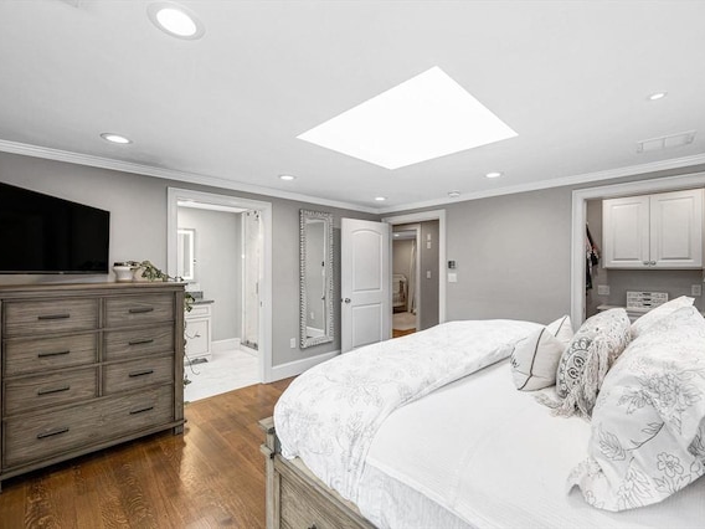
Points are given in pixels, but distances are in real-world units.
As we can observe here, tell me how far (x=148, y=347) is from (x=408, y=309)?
6962mm

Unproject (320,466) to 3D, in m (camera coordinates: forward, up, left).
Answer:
(1.30, -0.78, 0.12)

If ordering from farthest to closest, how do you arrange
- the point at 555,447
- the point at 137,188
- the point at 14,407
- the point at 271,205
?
the point at 271,205 → the point at 137,188 → the point at 14,407 → the point at 555,447

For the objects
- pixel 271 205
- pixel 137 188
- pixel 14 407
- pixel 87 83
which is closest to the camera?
pixel 87 83

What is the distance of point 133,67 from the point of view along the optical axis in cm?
158

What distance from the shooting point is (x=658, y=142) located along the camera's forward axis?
93.6 inches

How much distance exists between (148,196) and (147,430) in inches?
79.7

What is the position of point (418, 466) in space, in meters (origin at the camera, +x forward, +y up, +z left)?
(1.03, -0.63, -0.21)

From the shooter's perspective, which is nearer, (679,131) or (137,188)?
(679,131)

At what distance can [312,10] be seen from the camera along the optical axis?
1209mm

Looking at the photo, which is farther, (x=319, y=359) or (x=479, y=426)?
(x=319, y=359)

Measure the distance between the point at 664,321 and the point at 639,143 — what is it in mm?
1830

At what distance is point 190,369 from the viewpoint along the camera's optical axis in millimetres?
4497

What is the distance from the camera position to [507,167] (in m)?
3.07

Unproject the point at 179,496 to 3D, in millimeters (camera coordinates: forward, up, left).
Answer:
(2065, -1418, 1058)

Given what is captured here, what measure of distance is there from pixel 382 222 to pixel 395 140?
7.45 ft

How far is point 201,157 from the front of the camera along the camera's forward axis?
287cm

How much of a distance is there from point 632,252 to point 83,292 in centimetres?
546

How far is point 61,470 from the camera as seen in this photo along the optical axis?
7.65ft

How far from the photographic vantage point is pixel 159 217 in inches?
127

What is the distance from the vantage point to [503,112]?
1.98 m

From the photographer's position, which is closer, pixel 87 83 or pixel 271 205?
pixel 87 83

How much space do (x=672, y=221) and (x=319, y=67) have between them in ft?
14.1
